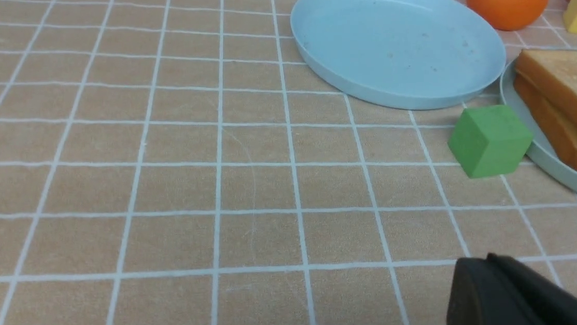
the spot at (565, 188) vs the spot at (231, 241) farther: the spot at (565, 188)
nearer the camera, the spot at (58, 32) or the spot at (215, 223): the spot at (215, 223)
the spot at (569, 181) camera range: 30.1cm
